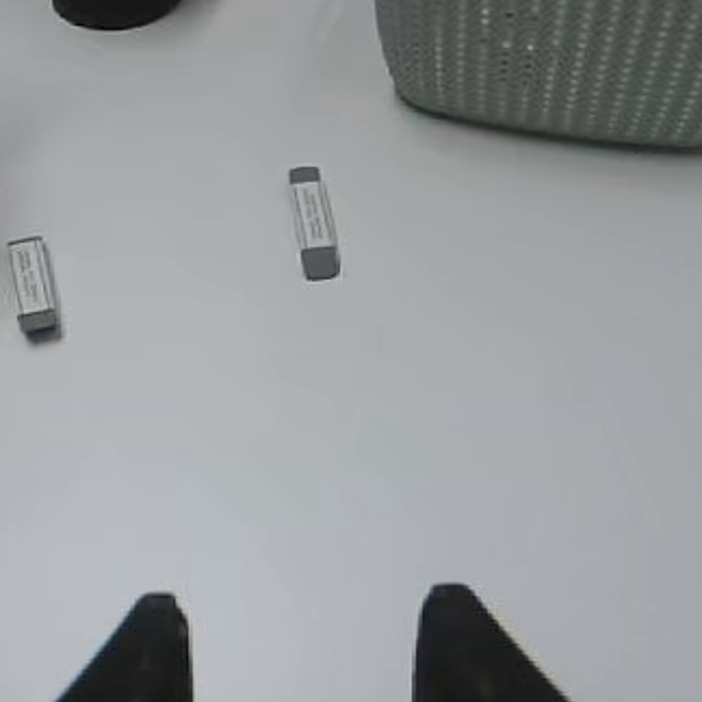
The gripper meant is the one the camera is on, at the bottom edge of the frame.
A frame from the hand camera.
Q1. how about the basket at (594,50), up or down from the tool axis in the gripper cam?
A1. Up.

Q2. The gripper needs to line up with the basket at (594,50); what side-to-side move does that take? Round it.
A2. 13 cm to the right.

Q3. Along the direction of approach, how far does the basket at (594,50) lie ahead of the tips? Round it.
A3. 38 cm.

